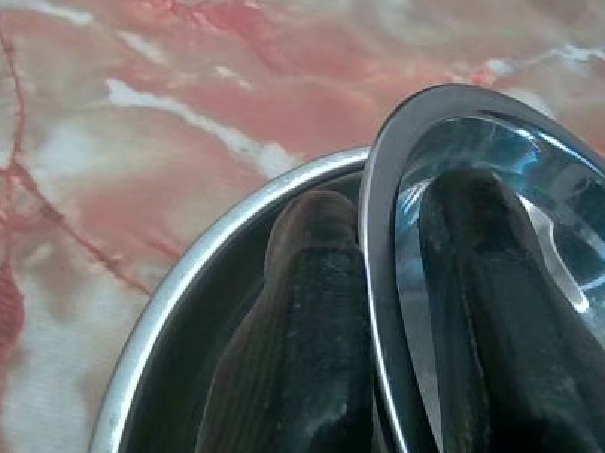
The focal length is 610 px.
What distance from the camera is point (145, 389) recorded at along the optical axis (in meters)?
0.141

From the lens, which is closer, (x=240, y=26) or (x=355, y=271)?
(x=355, y=271)

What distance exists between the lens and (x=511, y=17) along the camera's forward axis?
316 millimetres

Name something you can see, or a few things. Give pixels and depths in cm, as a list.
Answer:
- plate (161, 315): 15.4 cm
- bowl (584, 264): 17.6 cm

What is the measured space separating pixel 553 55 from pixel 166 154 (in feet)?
0.693

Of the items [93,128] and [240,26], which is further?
[240,26]

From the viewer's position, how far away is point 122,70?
0.224 m

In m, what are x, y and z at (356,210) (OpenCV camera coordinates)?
(0.009, -0.003, 0.095)

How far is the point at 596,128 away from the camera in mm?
270

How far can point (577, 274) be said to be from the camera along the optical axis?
0.176 meters

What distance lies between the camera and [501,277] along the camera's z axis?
0.226 ft

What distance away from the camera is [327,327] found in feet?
0.207

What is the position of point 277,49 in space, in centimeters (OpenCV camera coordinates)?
(-1.0, -7.5, 25.2)

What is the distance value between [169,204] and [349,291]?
0.133 meters

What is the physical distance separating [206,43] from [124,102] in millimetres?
48

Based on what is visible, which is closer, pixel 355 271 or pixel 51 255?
pixel 355 271

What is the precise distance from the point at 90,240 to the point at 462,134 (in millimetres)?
109

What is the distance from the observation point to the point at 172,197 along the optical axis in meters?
0.194
